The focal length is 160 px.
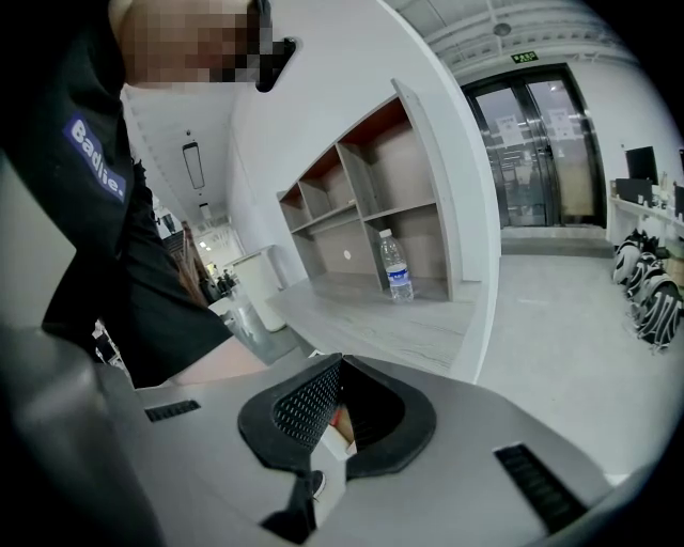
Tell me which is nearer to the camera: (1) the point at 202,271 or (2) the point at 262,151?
(2) the point at 262,151

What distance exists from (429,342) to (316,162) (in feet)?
2.221

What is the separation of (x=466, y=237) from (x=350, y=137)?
464mm

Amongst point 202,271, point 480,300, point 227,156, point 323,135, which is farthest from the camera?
point 202,271

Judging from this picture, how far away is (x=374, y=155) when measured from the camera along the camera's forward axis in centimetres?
48.6

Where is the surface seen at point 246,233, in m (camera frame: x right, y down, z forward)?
(-1.745, -0.716, 2.614)

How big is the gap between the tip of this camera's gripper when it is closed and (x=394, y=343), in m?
0.285

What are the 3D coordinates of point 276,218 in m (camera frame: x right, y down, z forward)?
(-0.612, -0.498, 1.369)

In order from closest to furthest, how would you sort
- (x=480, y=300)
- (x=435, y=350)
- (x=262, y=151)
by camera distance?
(x=435, y=350) < (x=480, y=300) < (x=262, y=151)

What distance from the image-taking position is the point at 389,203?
1.763 feet

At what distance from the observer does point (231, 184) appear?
2228mm

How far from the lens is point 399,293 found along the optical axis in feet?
1.502

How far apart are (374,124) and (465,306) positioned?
1.830 feet

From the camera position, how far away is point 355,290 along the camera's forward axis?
67.9cm

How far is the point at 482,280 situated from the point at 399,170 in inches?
17.18

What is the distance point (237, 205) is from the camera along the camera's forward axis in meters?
2.382

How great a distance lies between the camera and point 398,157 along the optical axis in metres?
0.437

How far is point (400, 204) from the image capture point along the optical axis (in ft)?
1.681

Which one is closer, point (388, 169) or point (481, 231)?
point (481, 231)

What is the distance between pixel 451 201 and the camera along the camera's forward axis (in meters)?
0.376

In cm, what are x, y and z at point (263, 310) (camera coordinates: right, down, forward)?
(-71.9, 33.2, 134.9)

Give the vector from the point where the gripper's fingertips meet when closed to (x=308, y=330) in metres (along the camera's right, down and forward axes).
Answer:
(-0.109, 0.134, 0.401)

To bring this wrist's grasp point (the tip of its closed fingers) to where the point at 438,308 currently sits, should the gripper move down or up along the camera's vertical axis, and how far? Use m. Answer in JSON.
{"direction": "down", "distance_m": 0.040}

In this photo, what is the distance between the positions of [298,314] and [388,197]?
0.562 metres

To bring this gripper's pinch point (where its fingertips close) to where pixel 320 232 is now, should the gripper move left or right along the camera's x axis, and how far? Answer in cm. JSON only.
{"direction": "left", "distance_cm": 13.6}

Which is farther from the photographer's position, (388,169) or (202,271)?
(202,271)

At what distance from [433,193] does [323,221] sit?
1.868ft
